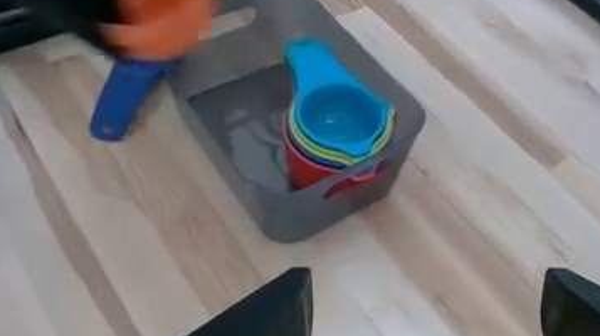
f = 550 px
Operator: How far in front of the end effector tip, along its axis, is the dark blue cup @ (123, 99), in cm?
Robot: 36.0
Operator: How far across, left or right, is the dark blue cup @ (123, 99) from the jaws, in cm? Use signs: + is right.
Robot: -22.8
